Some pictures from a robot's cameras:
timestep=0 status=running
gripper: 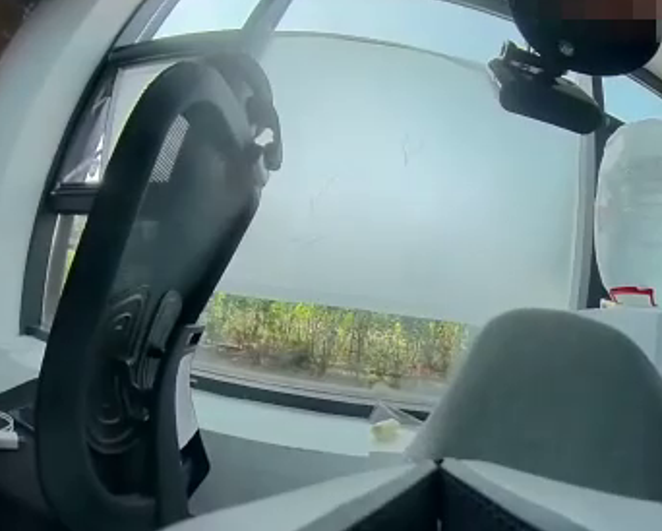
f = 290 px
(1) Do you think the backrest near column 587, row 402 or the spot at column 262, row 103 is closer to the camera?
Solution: The backrest near column 587, row 402
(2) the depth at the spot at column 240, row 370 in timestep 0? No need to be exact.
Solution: About 114 cm
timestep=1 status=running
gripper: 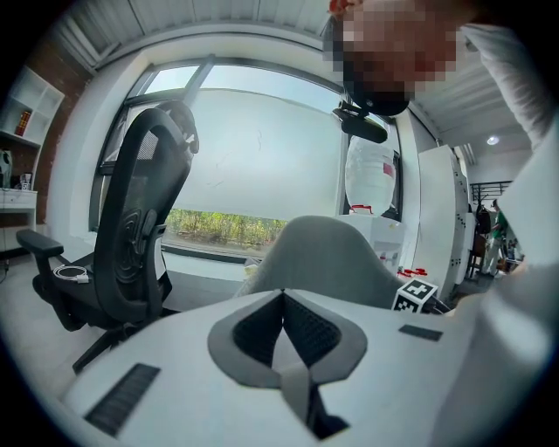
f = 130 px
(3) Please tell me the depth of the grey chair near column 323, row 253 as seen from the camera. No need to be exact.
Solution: About 33 cm
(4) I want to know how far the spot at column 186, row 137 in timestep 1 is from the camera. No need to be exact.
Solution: About 40 cm
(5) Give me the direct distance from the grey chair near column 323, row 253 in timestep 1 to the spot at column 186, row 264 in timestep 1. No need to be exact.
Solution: About 92 cm
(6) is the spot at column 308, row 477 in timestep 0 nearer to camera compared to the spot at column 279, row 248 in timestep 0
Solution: Yes
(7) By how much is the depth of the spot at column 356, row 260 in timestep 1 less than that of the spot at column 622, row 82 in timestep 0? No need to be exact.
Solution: 74 cm
